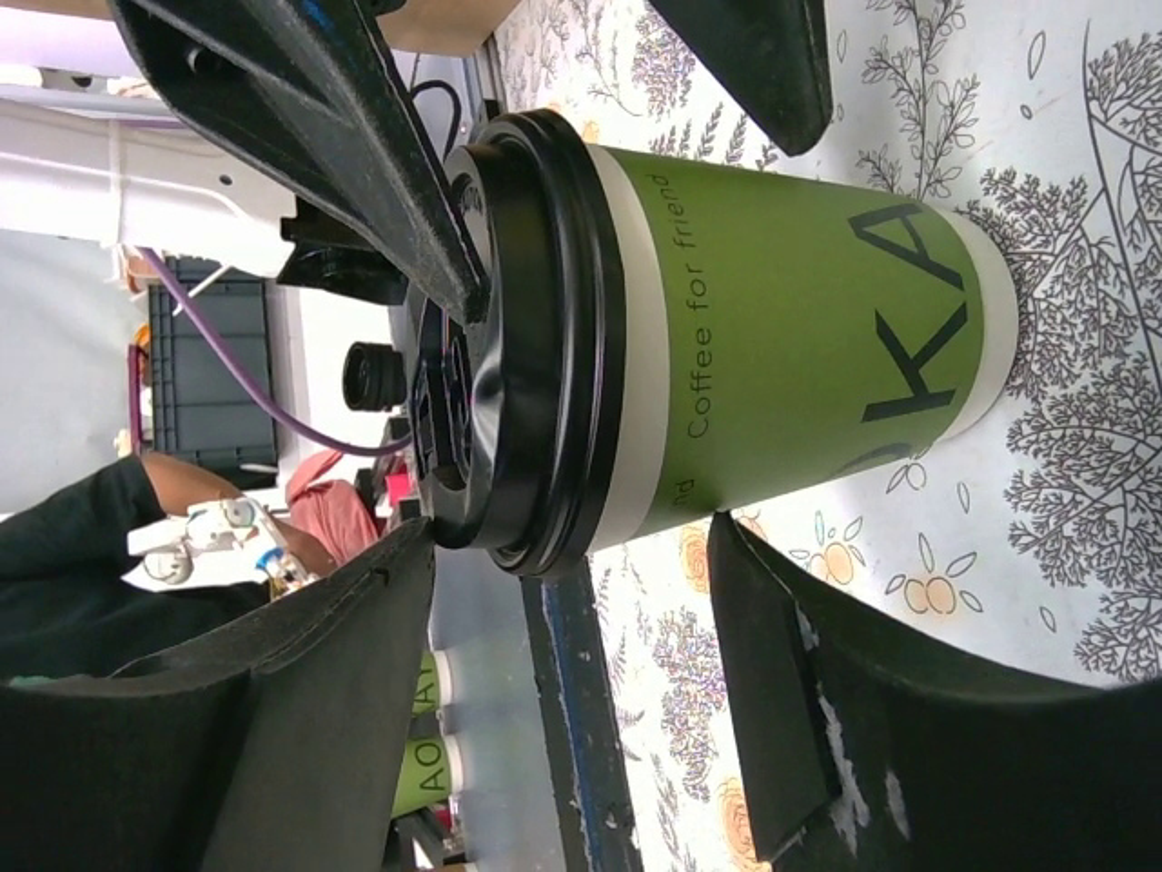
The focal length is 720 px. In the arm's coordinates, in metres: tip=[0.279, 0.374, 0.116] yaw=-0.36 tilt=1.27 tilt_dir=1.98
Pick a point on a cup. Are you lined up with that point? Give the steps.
Cup: pixel (709, 336)
Spot straight below the gripper: (918, 498)
Offset right in the image ≈ 0.034 m (as if seen from straight overhead; perspective puts the point's pixel left of the landing spot)
Offset up in the image ≈ 0.041 m
Image right, in the arm's axes = (cos(yaw), sin(yaw)) = (cos(-0.36), sin(-0.36)) = (0.936, -0.352)
Image up, in the arm's axes = (-sin(yaw), cos(yaw)) = (0.352, 0.936)
Move = offset right · image right + offset up · image up = 0.034 · (0.936, -0.352) + 0.041 · (0.352, 0.936) = (0.046, 0.026) m
Goal = tip + move = (0.279, 0.374) + (0.046, 0.026) = (0.325, 0.400) m
Length of the move = √(0.046² + 0.026²) = 0.053 m
Lined up (within 0.02 m)? 0.053 ≥ 0.02, so no
